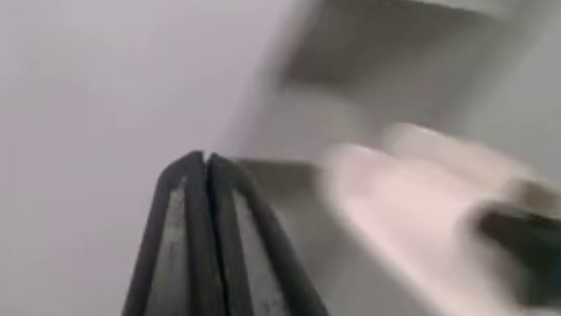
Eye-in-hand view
camera depth of the spot at pixel [56, 171] (centimeters)	55.9
camera depth of the spot at pixel [97, 138] (centimeters)	55.8
camera depth of the spot at pixel [543, 234] (centimeters)	41.8
camera depth of the spot at pixel [113, 255] (centimeters)	66.5
camera depth of the spot at pixel [80, 310] (centimeters)	70.2
camera depth of the spot at pixel [193, 109] (centimeters)	58.6
camera-to-spot at pixel [445, 21] distance (centimeters)	73.9
